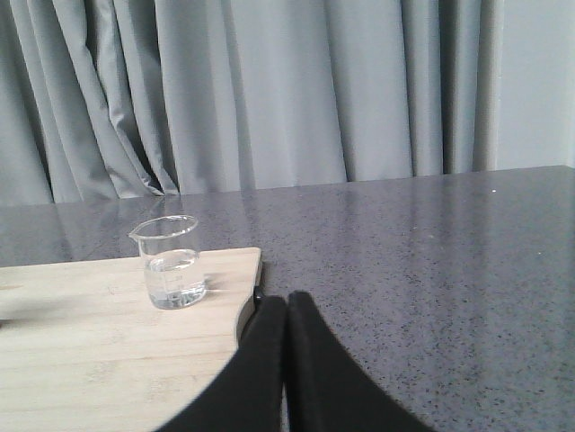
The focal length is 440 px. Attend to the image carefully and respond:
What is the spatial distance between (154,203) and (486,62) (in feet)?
1.912

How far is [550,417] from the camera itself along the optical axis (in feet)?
0.745

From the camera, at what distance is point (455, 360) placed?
278mm

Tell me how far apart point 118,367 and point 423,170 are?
59.6cm

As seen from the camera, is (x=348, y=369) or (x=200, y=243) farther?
(x=200, y=243)

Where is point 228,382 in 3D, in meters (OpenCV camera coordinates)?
(-0.010, 0.030, 0.075)

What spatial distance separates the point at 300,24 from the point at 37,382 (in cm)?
59.4

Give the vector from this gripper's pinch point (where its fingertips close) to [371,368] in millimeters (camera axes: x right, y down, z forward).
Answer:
(50, 70, 160)

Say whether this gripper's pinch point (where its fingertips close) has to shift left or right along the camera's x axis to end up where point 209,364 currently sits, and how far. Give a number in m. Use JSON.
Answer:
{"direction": "left", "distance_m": 0.049}

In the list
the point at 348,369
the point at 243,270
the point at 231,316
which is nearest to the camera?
the point at 348,369

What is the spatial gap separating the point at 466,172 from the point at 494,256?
0.358 meters

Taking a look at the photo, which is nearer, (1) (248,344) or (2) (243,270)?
(1) (248,344)

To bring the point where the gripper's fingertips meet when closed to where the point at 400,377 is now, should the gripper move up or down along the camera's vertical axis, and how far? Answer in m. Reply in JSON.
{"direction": "down", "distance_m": 0.071}

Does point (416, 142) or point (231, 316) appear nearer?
point (231, 316)

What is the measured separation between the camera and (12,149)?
76.8 cm

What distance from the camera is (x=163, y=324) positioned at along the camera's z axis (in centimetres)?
31.7

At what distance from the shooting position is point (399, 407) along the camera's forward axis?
6.8cm

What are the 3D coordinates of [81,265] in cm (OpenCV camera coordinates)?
(-20.9, 6.0, 44.3)

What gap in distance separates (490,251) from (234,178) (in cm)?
46.7

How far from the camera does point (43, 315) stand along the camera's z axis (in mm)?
350

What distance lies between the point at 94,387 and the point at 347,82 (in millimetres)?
598

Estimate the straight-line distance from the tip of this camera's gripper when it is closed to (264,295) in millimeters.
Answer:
256

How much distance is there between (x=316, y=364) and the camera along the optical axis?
0.265 ft

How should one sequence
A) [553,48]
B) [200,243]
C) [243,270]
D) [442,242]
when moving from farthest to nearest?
[553,48]
[200,243]
[442,242]
[243,270]

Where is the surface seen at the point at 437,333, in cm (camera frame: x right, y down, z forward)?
(10.2, 8.8, 30.7)

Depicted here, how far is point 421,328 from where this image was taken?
1.034ft

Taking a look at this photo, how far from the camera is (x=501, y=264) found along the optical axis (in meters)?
0.401
